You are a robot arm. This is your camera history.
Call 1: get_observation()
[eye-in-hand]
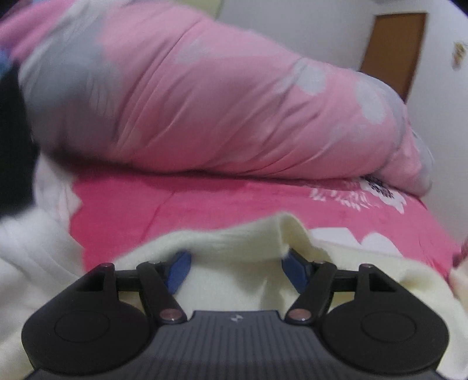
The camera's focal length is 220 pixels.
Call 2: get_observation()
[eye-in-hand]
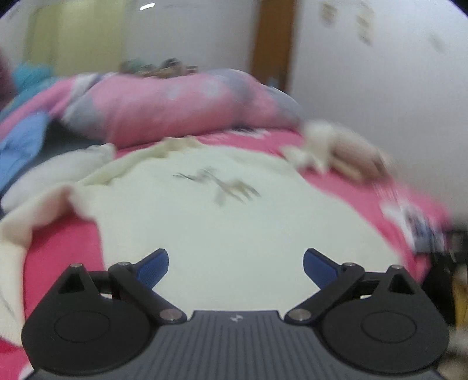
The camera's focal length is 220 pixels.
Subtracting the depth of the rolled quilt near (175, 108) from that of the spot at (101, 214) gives -335 mm.
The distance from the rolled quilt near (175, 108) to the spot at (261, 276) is 588 mm.
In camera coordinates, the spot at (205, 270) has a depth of 241 mm.
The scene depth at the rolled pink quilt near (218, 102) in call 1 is 191 mm.
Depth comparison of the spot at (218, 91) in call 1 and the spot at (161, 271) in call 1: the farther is the spot at (218, 91) in call 1.
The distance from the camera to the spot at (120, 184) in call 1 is 207 mm.
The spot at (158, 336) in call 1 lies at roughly 51 mm from the camera.
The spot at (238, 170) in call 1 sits 258 mm from the camera.
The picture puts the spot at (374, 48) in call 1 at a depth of 1482 mm.
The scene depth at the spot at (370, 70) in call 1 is 1602 mm.
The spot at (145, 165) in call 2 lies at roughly 479 mm from the camera.
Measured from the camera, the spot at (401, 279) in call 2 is 71 mm away.
